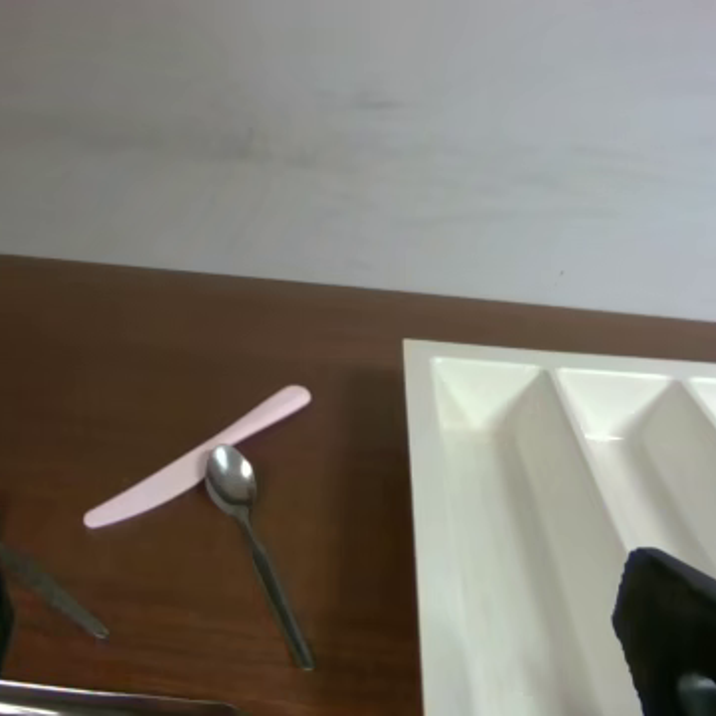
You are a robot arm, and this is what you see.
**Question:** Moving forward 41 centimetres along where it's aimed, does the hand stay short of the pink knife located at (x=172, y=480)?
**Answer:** No.

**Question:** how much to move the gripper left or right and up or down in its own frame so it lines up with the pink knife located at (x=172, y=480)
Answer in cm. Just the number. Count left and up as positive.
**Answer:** 8.4, -15.1

